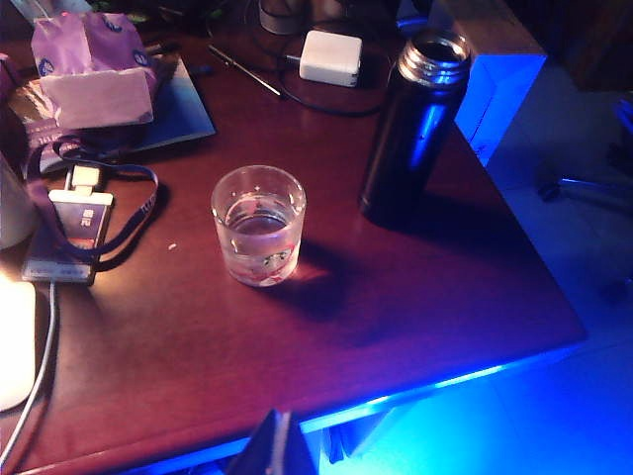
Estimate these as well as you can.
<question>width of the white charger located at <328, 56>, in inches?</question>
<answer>It measures about 3.0 in.</answer>
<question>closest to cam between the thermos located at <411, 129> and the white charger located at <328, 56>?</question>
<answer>The thermos is in front.</answer>
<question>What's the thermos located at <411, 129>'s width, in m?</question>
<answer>Probably around 0.060 m.</answer>
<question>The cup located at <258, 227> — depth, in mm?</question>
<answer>Around 431 mm.</answer>
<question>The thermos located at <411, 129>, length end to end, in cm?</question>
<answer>About 20.0 cm, I think.</answer>
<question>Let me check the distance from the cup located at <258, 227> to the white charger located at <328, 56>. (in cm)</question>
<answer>Straight line: 29.3 cm.</answer>
